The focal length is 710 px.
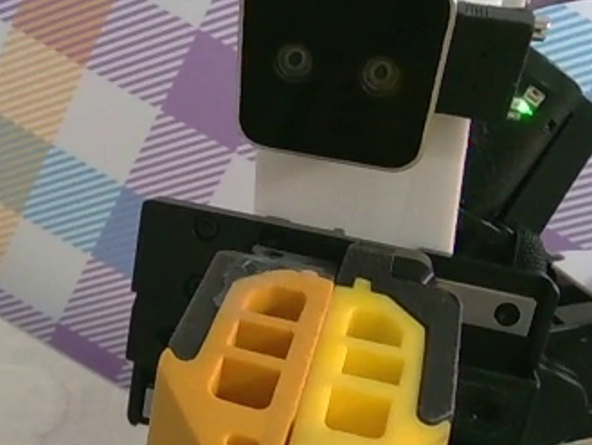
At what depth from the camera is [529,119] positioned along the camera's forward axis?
0.231 metres

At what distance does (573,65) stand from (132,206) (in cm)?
45.1

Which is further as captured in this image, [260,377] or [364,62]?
[364,62]

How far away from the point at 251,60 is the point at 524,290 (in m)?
0.085

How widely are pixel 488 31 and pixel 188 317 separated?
0.269ft

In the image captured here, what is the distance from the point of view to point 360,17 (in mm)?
142

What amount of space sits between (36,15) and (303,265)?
66.0cm

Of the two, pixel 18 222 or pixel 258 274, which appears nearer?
pixel 258 274

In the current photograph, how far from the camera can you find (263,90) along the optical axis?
0.499 ft

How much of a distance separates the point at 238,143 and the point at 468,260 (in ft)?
1.849

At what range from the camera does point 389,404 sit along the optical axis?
0.116m

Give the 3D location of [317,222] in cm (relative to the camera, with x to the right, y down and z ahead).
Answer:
(0.5, 0.0, 17.7)

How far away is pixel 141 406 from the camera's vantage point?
0.606 ft

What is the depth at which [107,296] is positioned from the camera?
29.89 inches

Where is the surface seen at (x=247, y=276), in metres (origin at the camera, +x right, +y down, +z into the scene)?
(-0.010, 0.011, 0.141)

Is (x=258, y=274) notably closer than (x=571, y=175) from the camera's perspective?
Yes

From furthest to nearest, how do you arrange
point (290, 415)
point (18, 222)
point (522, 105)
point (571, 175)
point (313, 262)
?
1. point (18, 222)
2. point (571, 175)
3. point (522, 105)
4. point (313, 262)
5. point (290, 415)

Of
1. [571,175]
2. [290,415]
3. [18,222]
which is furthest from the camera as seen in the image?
[18,222]

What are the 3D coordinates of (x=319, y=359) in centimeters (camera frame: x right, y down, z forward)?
(0.4, 2.4, 12.3)

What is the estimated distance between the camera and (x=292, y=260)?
0.158 m

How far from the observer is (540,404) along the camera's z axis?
254 mm

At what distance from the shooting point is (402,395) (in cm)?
11.8
